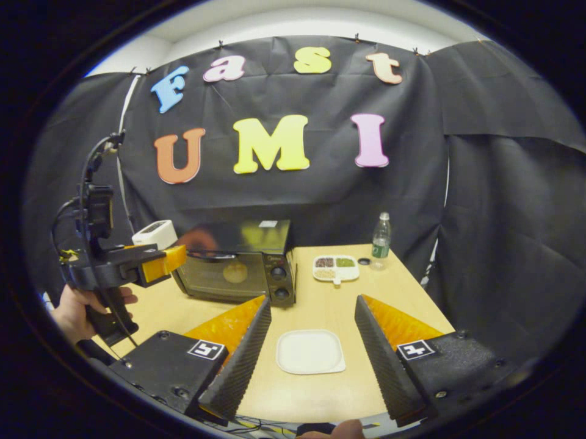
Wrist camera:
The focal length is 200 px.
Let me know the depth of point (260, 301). 0.140 m
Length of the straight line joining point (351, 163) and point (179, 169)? 0.834 m
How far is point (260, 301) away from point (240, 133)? 0.888 m
